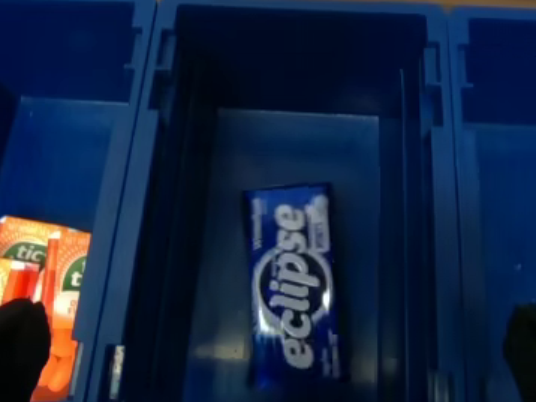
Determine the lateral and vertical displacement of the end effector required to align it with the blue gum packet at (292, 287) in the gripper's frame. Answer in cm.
In the tool frame, pointing the fingers straight at the blue gum packet at (292, 287) calls for a shift of 0.3 centimeters right and 6.1 centimeters down.
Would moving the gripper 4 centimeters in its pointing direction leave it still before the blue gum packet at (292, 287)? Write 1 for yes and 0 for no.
1
